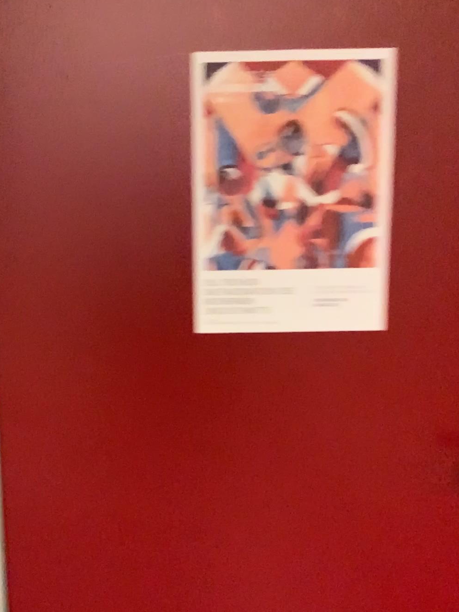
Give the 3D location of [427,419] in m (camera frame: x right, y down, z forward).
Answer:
(0.32, 0.19, 1.22)

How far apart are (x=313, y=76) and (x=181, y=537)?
30.1 inches

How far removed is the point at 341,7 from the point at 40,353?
2.28 ft

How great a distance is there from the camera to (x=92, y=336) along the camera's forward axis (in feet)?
3.81

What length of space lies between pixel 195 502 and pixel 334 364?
325 mm

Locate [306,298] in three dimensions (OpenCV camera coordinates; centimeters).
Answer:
(12, -1, 117)

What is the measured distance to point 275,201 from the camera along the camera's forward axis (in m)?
1.14

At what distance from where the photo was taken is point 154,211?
1147mm

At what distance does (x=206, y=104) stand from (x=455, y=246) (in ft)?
1.44

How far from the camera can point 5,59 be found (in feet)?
3.63

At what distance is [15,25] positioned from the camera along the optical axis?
1098 mm

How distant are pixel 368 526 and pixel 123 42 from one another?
86cm

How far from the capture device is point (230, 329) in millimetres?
1161

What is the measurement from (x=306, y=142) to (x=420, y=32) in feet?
0.75

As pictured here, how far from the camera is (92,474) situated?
120 centimetres

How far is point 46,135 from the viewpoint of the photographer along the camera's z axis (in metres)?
1.12

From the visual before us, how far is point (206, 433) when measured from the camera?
120 centimetres

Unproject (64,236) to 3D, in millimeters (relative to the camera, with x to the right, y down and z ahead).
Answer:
(-256, -108, 1140)
